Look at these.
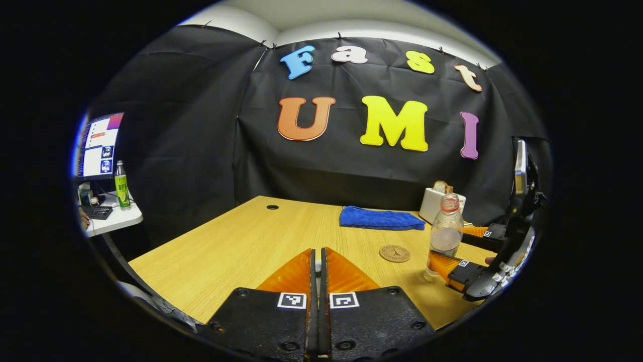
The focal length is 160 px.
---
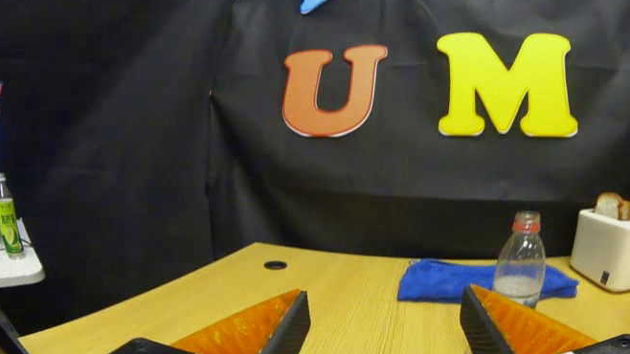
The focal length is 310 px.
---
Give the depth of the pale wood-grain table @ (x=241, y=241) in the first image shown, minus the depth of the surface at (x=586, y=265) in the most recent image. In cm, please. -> -6.0 cm
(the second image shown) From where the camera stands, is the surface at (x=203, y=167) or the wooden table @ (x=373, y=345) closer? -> the wooden table @ (x=373, y=345)
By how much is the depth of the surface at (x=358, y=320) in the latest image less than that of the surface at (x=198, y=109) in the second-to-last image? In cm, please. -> 9.6 cm
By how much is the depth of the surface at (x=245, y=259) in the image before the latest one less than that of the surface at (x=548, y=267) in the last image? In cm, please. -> 18.4 cm
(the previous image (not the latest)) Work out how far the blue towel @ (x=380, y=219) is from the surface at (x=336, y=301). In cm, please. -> 53.4 cm
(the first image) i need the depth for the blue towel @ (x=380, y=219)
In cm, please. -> 54.5 cm
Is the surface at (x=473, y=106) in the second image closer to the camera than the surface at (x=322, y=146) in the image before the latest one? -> yes
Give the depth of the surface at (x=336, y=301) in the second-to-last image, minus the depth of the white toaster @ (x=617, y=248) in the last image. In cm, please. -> -24.8 cm
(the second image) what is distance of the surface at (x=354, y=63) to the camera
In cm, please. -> 74.2 cm
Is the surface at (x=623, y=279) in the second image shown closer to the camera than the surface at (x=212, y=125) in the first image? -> yes
